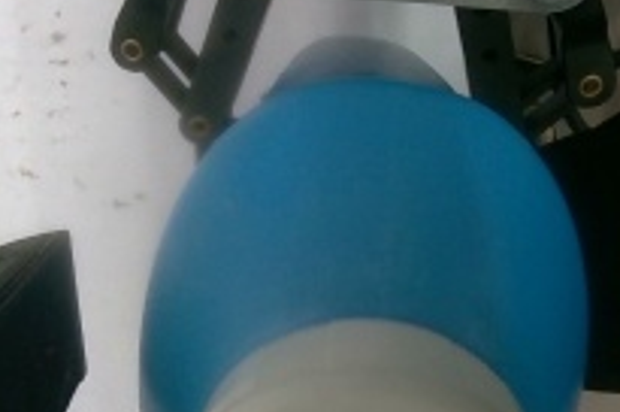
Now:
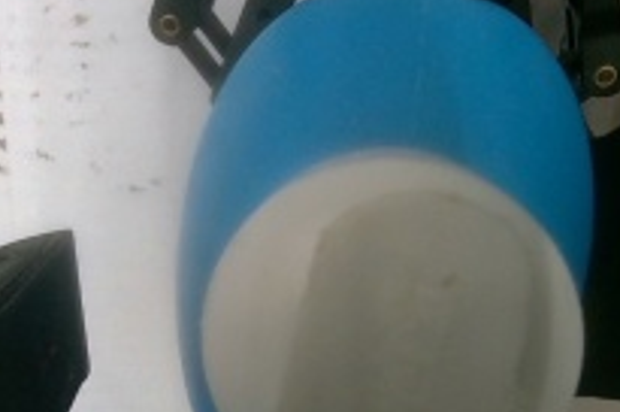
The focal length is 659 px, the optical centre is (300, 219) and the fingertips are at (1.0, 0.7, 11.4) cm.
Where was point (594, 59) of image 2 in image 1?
[578, 68]
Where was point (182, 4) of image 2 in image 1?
[143, 29]
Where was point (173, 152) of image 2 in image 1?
[154, 169]
